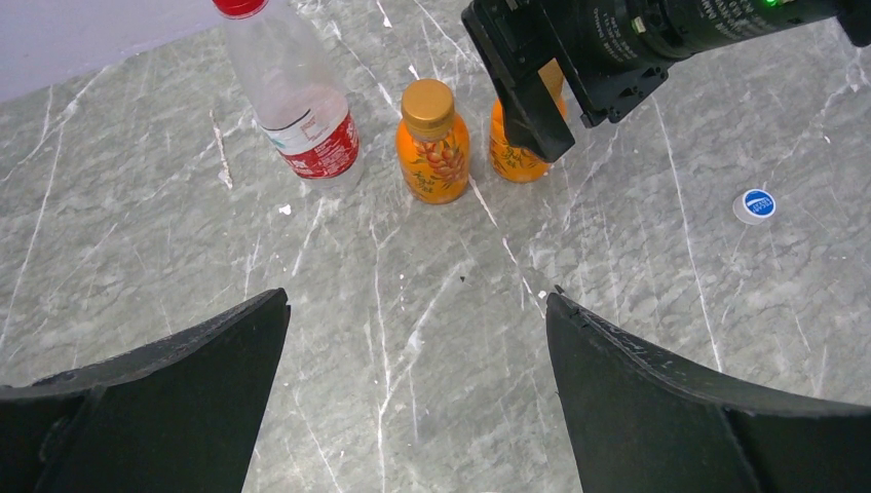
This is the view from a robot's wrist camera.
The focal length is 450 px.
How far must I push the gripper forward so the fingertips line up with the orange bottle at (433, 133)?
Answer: approx. 203 mm
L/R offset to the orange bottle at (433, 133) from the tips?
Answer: right by 4 mm
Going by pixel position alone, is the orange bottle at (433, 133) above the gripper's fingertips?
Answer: yes
